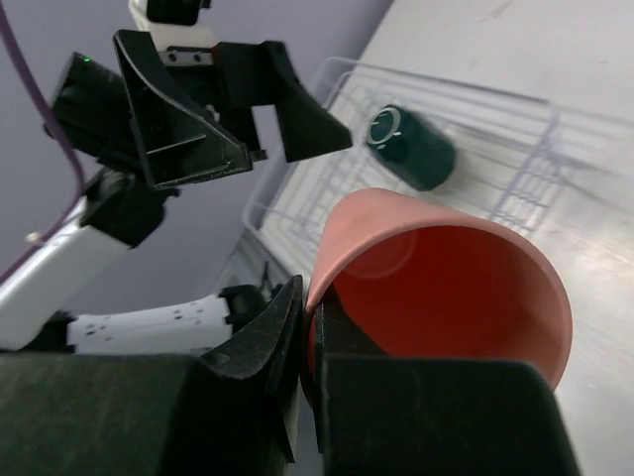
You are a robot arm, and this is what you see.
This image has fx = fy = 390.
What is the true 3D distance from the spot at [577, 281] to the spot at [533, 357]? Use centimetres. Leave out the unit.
32.5
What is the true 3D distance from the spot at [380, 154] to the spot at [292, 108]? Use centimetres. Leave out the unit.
18.3
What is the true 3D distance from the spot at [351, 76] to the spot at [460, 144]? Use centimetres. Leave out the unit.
32.1
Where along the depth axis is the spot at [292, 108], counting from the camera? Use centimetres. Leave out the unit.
31.1
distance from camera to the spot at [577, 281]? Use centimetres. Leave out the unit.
39.5
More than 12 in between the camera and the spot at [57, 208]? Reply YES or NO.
YES
